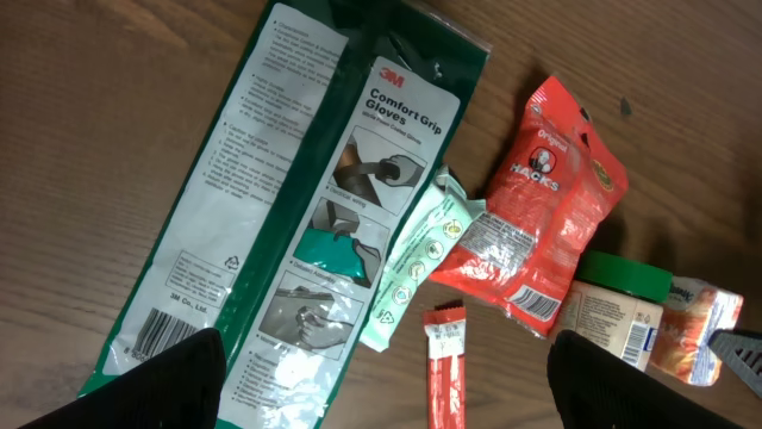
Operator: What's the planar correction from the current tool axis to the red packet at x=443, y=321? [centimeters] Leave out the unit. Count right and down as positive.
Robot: 4.4, 12.3
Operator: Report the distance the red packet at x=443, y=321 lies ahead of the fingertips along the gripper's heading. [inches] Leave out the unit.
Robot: 5.9
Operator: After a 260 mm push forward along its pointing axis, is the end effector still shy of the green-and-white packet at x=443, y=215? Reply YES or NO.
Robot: NO
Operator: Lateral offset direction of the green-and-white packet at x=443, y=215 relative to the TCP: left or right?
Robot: right
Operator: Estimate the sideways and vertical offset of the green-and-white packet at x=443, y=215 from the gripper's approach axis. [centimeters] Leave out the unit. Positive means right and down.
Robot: 4.0, 4.0
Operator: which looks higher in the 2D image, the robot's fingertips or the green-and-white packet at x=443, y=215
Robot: the green-and-white packet at x=443, y=215
